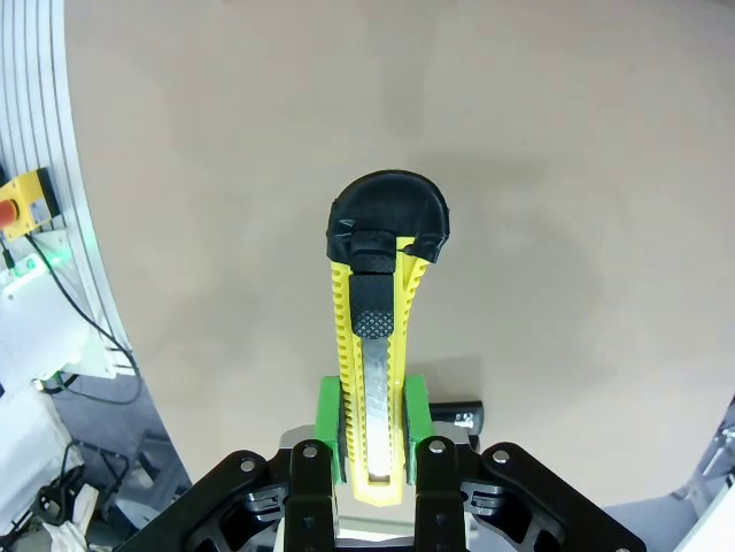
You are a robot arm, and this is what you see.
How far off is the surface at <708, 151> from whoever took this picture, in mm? 211
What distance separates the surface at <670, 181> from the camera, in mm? 227
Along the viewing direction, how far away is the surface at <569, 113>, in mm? 222
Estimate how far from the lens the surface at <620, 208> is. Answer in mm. 242
